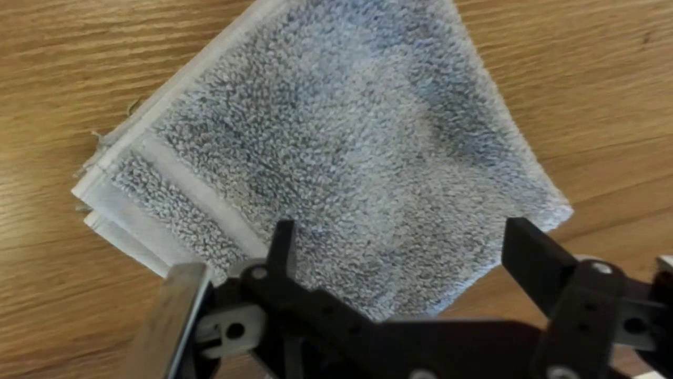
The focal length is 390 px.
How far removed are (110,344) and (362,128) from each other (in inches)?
6.97

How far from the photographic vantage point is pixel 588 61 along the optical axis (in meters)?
0.19

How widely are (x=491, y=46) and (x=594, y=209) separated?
121 millimetres

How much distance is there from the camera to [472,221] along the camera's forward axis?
194 mm

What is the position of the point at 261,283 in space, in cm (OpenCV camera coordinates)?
(-2.2, 2.6, 10.9)

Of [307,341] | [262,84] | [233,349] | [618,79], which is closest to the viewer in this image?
[307,341]

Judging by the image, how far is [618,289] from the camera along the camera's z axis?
106 mm

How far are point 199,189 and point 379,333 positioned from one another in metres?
0.12

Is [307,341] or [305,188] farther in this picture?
[305,188]

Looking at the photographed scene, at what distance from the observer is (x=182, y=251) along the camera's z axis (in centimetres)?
18.4

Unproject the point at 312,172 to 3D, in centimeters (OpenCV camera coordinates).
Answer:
(-1.2, -0.9, 18.1)

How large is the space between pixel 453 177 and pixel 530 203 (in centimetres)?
3.9

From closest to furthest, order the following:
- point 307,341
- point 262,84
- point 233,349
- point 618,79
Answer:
point 307,341
point 233,349
point 262,84
point 618,79

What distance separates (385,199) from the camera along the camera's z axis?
194 mm

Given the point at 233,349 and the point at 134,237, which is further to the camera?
the point at 134,237

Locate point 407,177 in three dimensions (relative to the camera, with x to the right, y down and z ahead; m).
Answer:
(0.034, -0.007, 0.191)

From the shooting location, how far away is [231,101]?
0.16m

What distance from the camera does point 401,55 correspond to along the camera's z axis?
16.5 cm

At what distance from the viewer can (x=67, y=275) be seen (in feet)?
0.63

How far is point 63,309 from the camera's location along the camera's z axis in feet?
0.65

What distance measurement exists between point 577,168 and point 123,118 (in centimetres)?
23.3

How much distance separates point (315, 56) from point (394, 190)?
7.4cm
